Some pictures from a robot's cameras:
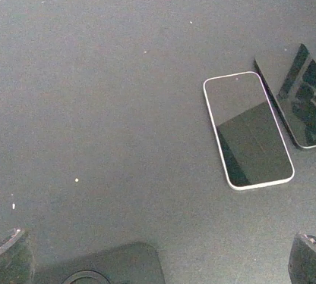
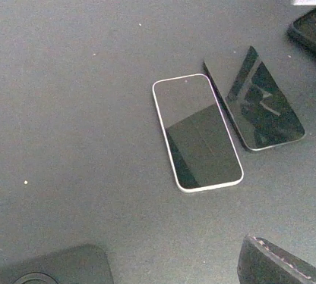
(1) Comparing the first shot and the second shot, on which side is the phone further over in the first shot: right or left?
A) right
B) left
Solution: A)
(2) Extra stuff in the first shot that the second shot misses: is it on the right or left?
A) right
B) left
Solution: B)
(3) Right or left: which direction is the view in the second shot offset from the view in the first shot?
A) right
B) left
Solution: A)
